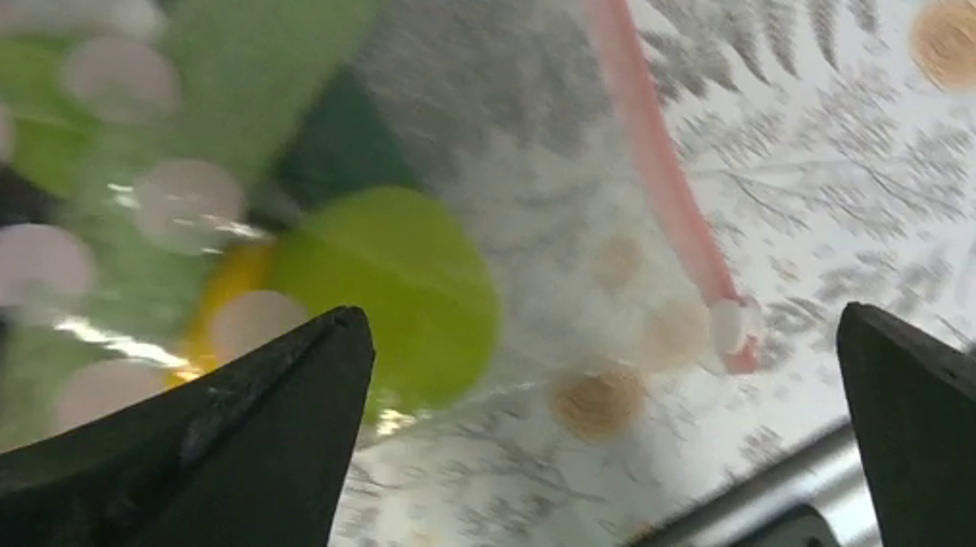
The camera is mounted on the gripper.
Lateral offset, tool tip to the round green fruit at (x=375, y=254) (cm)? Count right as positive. -6.6
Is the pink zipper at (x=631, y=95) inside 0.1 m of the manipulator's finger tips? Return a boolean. False
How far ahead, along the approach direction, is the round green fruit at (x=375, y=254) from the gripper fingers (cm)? 6.5
